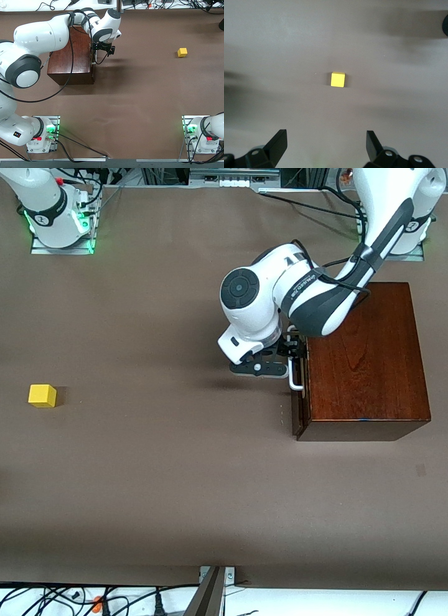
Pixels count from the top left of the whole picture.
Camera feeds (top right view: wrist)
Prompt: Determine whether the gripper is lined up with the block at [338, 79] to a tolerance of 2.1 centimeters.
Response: no

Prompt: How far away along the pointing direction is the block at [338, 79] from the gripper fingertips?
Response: 35.7 centimeters.

